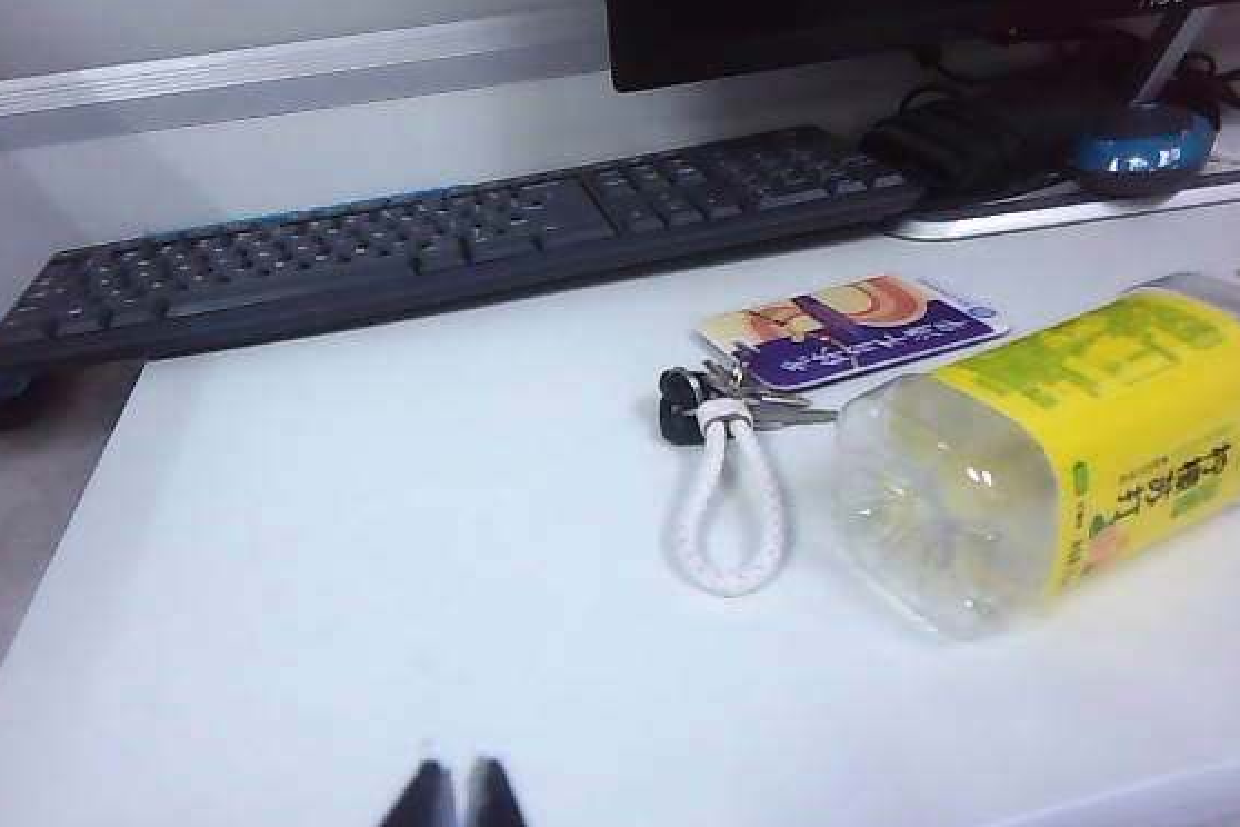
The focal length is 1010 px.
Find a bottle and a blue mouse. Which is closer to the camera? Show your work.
Bottle: pixel (1003, 472), depth ≈ 23.2 cm
Blue mouse: pixel (1141, 150), depth ≈ 47.1 cm
Comparison: 23.2 < 47.1
Closer to the camera: bottle
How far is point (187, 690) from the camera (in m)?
0.27
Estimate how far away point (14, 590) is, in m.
0.38
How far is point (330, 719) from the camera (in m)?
0.26
